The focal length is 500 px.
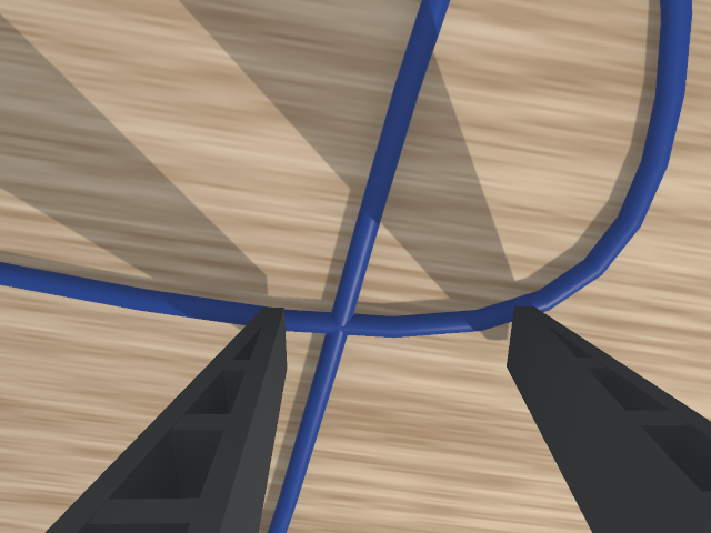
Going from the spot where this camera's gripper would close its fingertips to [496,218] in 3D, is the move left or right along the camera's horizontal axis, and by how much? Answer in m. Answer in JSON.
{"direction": "right", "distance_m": 0.020}

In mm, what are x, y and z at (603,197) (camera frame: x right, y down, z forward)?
(52, -14, 105)

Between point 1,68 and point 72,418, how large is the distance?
80mm

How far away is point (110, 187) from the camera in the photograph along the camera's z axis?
0.103 m

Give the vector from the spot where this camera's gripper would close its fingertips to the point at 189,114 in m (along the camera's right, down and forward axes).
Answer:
(-0.042, -0.045, -0.011)

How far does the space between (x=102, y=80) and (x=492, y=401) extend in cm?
11.0

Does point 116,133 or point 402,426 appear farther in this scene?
point 402,426

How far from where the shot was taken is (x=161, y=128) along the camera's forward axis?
9.9 centimetres

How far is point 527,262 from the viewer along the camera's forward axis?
110 mm

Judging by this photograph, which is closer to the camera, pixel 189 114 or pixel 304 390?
pixel 189 114

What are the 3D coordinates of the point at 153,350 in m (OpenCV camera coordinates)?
(-0.047, 0.020, 0.117)

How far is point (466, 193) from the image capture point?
104mm

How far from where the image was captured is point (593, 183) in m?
0.104

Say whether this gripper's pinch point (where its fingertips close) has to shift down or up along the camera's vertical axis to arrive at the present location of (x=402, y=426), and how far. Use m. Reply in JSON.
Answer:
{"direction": "down", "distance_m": 0.024}

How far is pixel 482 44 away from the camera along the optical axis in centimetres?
9.4

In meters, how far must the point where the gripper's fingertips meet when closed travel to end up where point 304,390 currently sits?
0.028

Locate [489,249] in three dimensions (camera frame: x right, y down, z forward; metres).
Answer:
(0.029, -0.004, 0.109)

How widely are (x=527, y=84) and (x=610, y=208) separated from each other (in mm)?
32

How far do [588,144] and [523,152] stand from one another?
1.3 centimetres

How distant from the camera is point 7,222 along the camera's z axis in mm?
106

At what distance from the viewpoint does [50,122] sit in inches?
3.89

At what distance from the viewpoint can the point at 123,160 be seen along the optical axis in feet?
0.333

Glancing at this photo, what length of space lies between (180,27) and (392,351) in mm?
80
